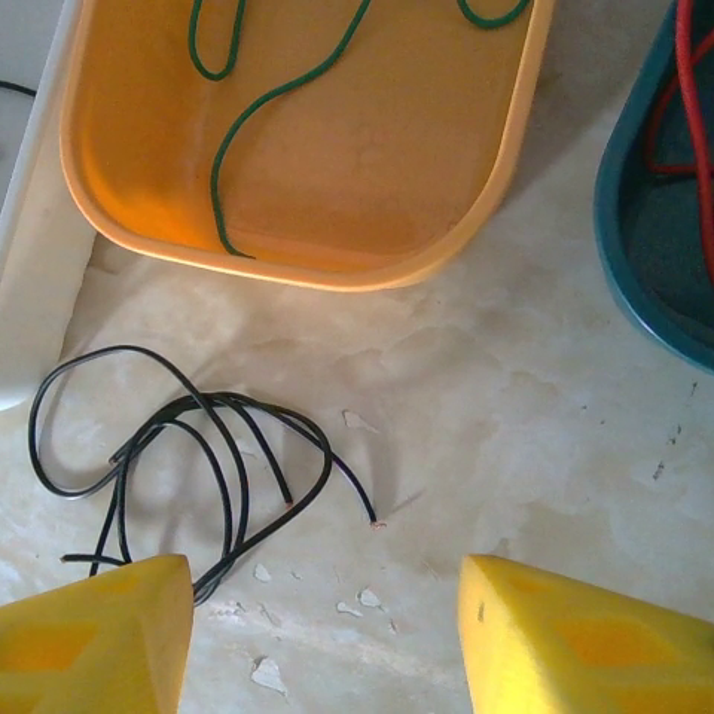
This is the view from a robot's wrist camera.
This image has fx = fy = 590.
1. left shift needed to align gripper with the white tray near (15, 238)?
yes
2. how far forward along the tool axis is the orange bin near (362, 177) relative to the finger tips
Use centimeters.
about 18.4 cm
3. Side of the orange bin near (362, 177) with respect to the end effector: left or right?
right
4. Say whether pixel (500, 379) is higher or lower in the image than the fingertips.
higher
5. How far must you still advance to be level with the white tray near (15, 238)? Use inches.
about 6.0 in
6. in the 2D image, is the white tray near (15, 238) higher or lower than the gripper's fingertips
higher
